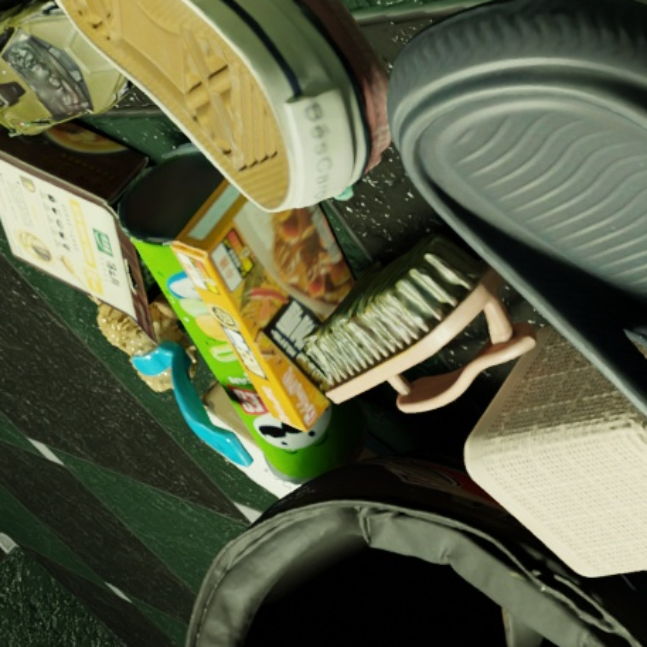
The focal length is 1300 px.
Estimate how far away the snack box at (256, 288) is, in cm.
67.4
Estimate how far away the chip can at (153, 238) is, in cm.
74.7
